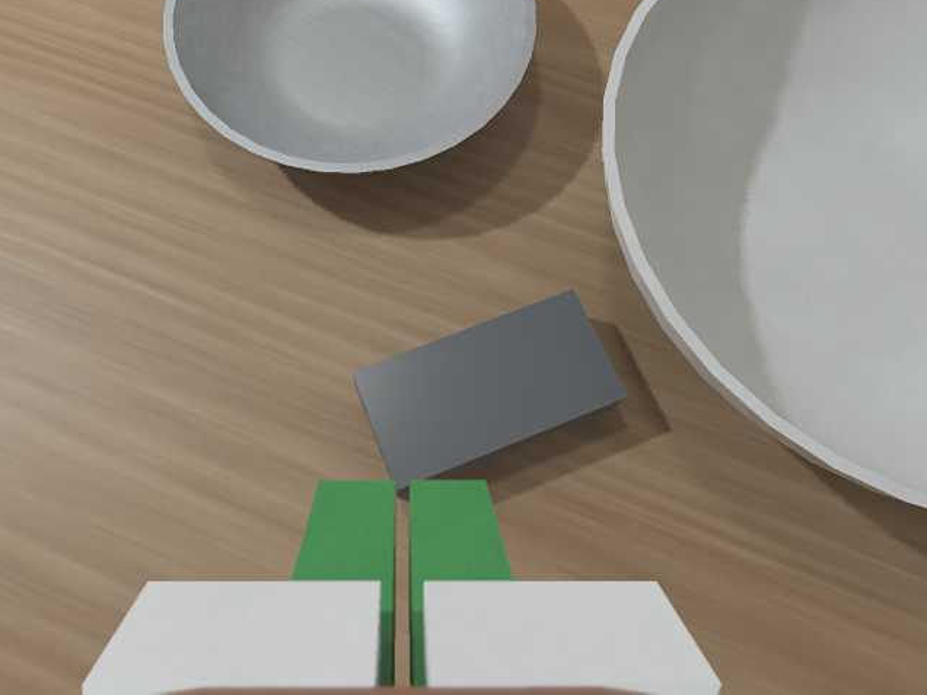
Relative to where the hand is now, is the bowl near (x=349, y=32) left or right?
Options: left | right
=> left
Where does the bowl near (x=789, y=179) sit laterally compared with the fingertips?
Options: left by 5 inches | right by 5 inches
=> right by 5 inches
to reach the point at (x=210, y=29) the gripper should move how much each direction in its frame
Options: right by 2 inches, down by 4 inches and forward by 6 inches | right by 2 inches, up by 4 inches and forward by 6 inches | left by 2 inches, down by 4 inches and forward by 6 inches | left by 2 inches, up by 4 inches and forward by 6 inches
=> left by 2 inches, up by 4 inches and forward by 6 inches
